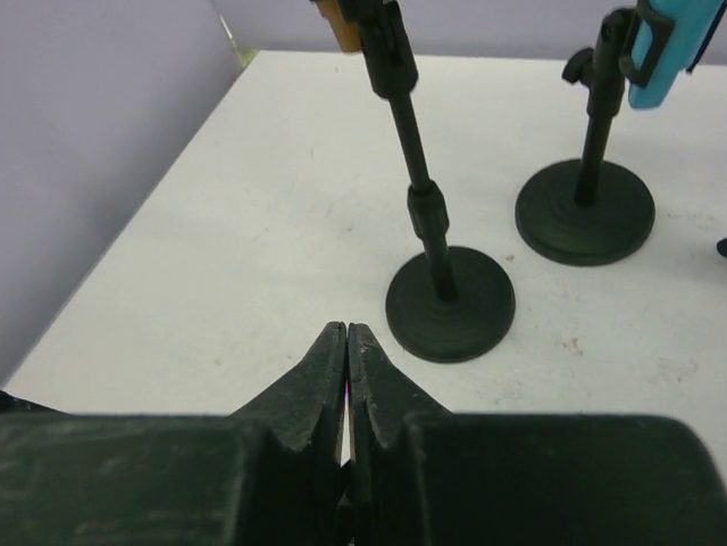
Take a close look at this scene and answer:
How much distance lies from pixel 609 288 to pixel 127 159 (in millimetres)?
584

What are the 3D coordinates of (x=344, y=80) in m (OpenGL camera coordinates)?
(-0.025, 0.255, -0.652)

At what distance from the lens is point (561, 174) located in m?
0.46

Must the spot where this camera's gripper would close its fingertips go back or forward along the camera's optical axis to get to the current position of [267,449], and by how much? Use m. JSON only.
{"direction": "back", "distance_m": 0.111}

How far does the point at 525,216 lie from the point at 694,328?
158 millimetres

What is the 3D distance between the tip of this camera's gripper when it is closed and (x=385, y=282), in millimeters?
315

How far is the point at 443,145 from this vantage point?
541mm

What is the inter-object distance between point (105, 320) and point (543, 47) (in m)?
0.59

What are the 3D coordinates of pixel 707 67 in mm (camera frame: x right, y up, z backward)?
(353, 211, -506)

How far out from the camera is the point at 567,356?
38.3 centimetres

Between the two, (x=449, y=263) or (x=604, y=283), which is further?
(x=604, y=283)

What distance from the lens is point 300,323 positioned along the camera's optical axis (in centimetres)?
46.1

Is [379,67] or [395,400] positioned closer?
[395,400]

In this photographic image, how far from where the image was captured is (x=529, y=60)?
58.1 centimetres

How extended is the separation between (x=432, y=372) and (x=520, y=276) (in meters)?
0.12

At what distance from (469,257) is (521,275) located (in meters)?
0.05

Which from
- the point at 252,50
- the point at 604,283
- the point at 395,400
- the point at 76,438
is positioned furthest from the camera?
the point at 252,50

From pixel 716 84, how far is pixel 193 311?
573mm

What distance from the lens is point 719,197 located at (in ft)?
1.39

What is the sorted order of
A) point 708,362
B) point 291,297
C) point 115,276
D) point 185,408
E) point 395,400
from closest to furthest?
point 395,400 → point 708,362 → point 185,408 → point 291,297 → point 115,276

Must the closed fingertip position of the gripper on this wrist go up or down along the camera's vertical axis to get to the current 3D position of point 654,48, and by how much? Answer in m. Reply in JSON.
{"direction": "up", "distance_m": 0.135}

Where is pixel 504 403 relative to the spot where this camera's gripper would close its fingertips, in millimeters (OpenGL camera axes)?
(112, -81, -227)

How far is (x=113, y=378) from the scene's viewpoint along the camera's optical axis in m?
0.48

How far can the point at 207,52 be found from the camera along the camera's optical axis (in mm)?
720

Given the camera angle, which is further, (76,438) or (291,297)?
(291,297)

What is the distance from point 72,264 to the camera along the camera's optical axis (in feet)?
1.97

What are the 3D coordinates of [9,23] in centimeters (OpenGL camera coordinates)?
(-35.8, 25.2, -48.7)
